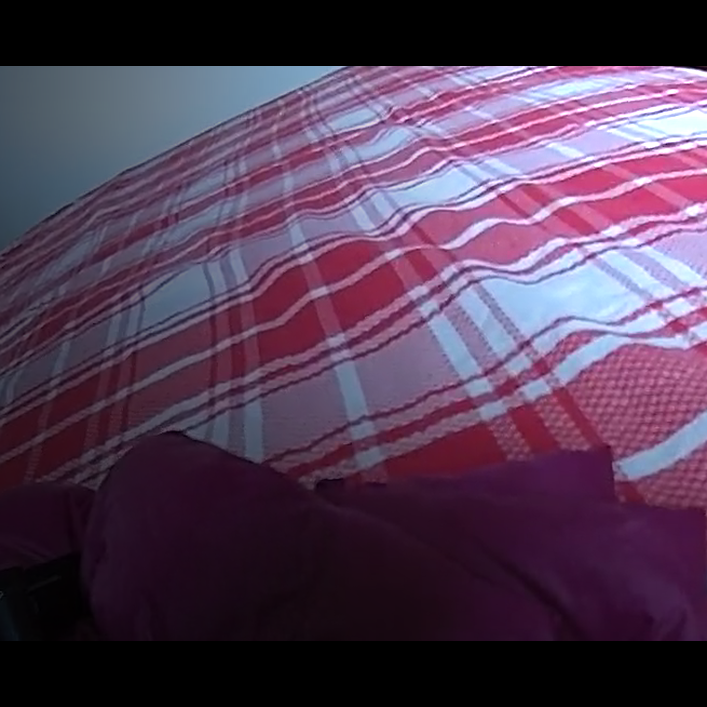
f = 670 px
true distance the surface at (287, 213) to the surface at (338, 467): 30.2 cm
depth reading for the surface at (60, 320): 51.9 cm
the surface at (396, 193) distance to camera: 42.7 cm
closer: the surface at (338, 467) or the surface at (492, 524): the surface at (492, 524)
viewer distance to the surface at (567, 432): 19.0 cm
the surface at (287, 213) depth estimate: 48.6 cm
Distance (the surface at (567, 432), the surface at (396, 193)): 27.2 cm
